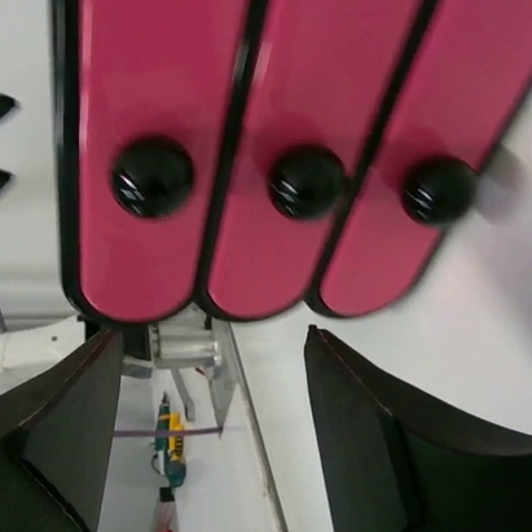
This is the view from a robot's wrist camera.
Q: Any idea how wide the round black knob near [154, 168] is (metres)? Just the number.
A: 0.027
